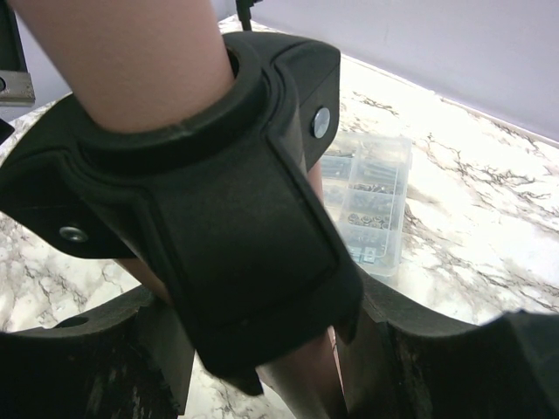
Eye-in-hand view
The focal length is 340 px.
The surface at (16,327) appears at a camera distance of 0.401 meters.
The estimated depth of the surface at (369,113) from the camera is 0.554 meters.
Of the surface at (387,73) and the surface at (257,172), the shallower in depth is the surface at (257,172).
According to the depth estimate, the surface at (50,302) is 0.416 meters from the camera.
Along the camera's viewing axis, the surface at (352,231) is 0.387 meters out.
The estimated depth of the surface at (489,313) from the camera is 0.335 meters.
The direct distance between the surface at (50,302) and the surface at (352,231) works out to 0.377 meters.
